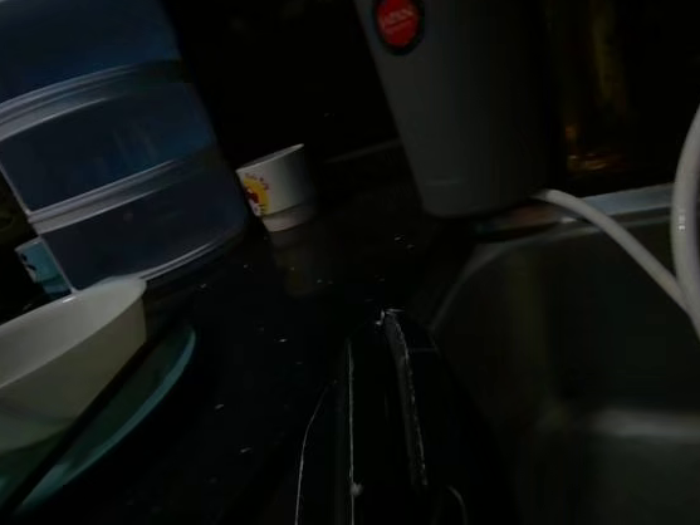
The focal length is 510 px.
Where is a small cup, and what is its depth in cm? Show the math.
Position in the image: (279, 187)
Opposite edges: (268, 156), (295, 225)
Apparent size = √((295 - 268)² + (225 - 156)²) = 74 px
Physical size ≈ 8.3 cm
Depth = focal length × physical size / apparent size = 510 × 8.3 / 74 = 57.2 cm
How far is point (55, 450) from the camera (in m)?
0.229
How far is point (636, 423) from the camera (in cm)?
40.8
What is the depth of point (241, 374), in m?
0.289
